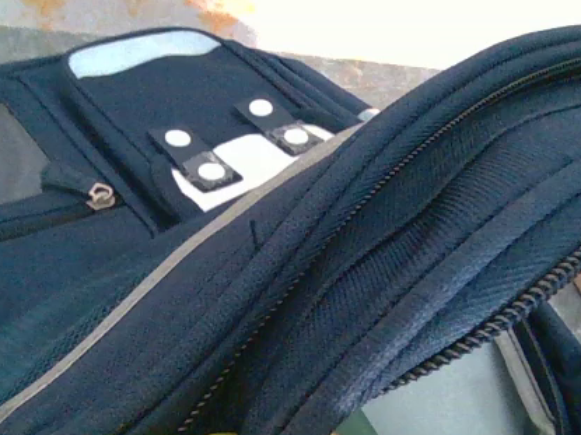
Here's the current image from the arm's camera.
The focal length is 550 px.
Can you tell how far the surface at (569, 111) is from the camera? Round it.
The depth is 3 in.
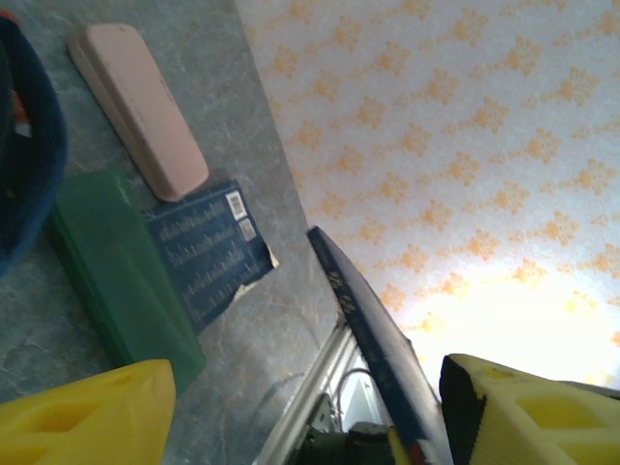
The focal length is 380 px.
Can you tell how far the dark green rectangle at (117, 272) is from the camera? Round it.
The depth is 12 in.
